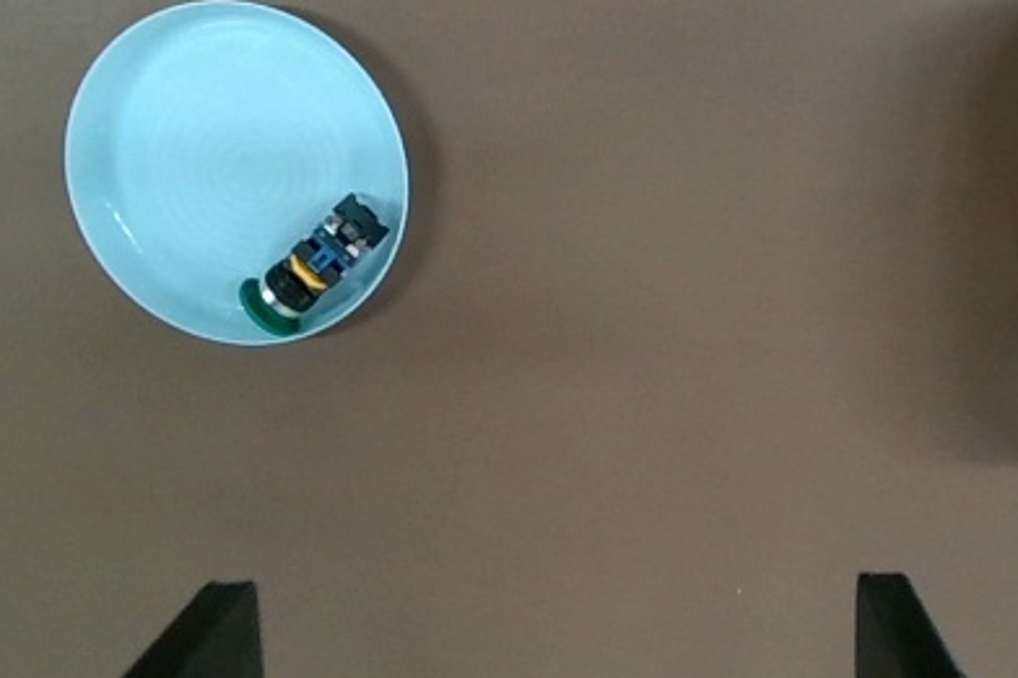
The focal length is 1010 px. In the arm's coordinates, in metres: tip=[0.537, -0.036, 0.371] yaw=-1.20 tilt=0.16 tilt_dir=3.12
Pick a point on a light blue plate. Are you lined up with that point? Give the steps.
Light blue plate: pixel (224, 123)
Where the gripper would land: (653, 160)
Error right in the picture ≈ -0.230 m
Error up in the picture ≈ 0.023 m
Picture right, in the arm's axes = (cos(yaw), sin(yaw)) = (cos(-1.20), sin(-1.20)) = (0.362, -0.932)
Picture up, in the arm's axes = (-sin(yaw), cos(yaw)) = (0.932, 0.362)
Move = error right * picture right + error up * picture up = -0.230 * (0.362, -0.932) + 0.023 * (0.932, 0.362) = (-0.062, 0.223) m
Target = tip + move = (0.537, -0.036) + (-0.062, 0.223) = (0.475, 0.187) m
Length of the move = sqrt((-0.062)^2 + 0.223^2) = 0.231 m
Lined up (within 0.02 m)? 0.231 >= 0.02, so no
